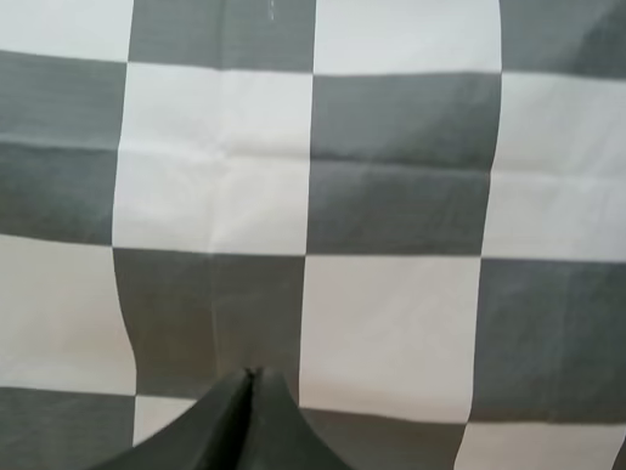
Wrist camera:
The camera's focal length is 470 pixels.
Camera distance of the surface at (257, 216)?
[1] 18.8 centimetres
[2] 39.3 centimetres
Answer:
2
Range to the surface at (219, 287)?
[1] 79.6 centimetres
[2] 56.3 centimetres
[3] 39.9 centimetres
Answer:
3
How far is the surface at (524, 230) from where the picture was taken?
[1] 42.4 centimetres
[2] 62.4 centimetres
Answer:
1
